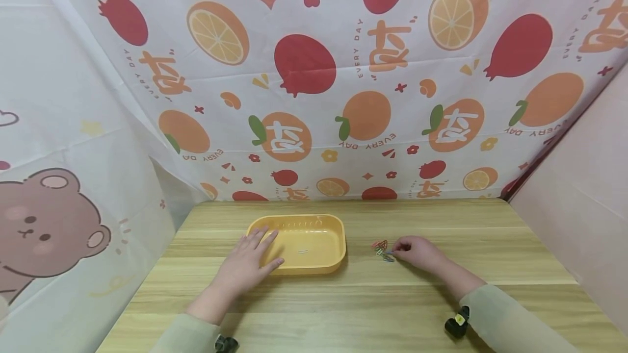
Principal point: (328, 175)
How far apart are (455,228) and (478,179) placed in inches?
7.35

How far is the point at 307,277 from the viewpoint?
0.546m

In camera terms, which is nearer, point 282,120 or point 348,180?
point 282,120

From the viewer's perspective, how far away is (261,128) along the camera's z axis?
1.761ft

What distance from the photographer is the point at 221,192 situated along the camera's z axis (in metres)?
0.730

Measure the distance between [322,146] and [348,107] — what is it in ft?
0.419

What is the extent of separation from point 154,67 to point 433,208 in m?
0.799

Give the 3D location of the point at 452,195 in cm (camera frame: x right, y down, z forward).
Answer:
(40.1, 7.2, 74.7)

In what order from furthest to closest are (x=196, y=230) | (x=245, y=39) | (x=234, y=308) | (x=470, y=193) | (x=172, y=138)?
(x=470, y=193), (x=196, y=230), (x=172, y=138), (x=234, y=308), (x=245, y=39)

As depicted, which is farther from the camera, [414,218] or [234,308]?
[414,218]

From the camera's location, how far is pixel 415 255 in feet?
1.698

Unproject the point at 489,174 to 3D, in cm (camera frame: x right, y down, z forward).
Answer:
(47.9, -0.5, 68.9)

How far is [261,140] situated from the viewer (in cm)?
56.1

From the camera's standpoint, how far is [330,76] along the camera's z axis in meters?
0.452

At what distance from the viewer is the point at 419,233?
0.643 meters

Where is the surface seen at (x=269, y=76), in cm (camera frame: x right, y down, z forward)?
(-11.6, -21.5, 45.3)

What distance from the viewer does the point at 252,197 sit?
2.436ft

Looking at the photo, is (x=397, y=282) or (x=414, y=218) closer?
(x=397, y=282)

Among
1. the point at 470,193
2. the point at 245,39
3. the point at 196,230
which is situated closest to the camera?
the point at 245,39

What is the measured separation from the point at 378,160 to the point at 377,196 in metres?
0.175

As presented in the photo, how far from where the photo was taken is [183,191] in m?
0.693

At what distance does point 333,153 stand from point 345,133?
7.2 cm

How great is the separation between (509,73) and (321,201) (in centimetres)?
58.3
